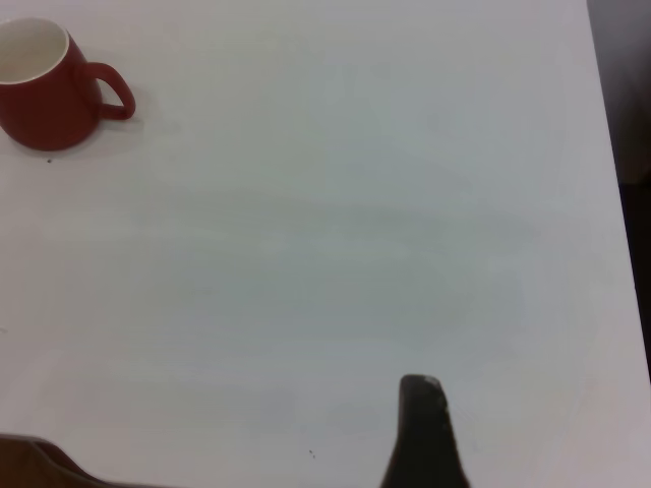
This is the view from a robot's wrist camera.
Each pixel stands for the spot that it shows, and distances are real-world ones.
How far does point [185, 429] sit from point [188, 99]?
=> Around 12.6 inches
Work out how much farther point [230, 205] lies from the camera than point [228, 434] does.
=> Around 3.8 inches
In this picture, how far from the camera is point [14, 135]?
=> Around 22.1 inches
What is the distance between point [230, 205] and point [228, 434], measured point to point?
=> Around 7.9 inches
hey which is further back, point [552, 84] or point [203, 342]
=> Point [552, 84]
